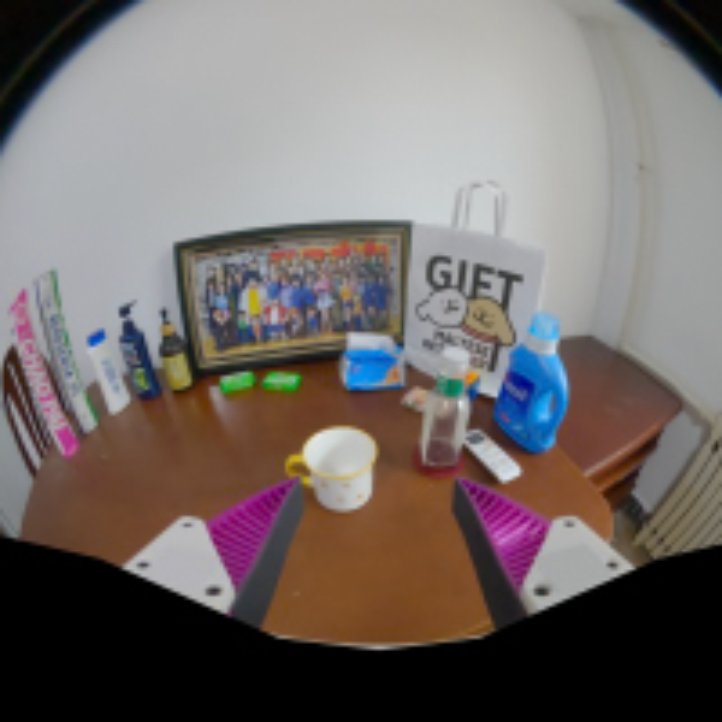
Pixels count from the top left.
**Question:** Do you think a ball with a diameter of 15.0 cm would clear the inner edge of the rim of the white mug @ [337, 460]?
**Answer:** Nope.

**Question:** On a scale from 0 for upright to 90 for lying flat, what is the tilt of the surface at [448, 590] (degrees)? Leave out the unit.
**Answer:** 90

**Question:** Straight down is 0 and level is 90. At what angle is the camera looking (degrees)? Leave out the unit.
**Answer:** 61

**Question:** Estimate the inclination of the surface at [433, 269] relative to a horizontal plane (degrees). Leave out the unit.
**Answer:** 87

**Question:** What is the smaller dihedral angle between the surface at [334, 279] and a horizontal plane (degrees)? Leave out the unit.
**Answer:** 78

